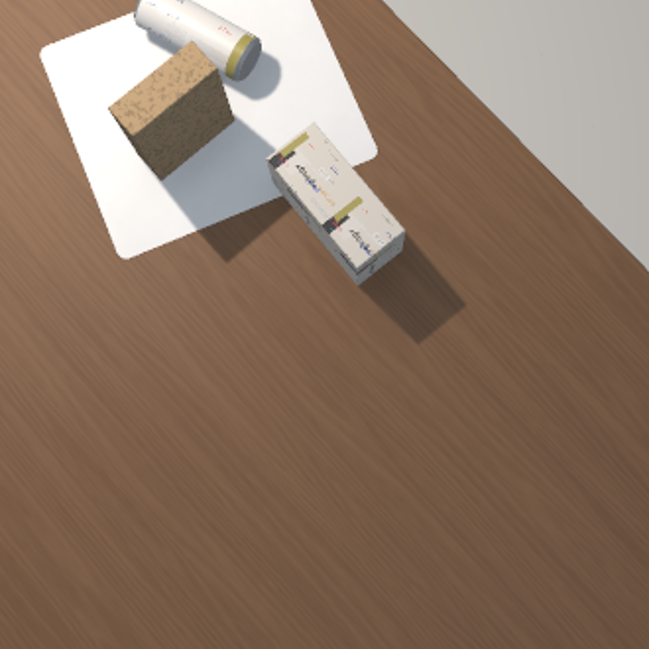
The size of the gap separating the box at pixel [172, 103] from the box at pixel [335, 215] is 0.081 m.
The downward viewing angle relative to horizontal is 81°.
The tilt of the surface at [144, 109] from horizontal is 1°.
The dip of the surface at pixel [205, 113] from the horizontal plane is 90°.
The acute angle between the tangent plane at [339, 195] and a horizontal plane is 0°.
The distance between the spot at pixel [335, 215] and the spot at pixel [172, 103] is 0.190 m.
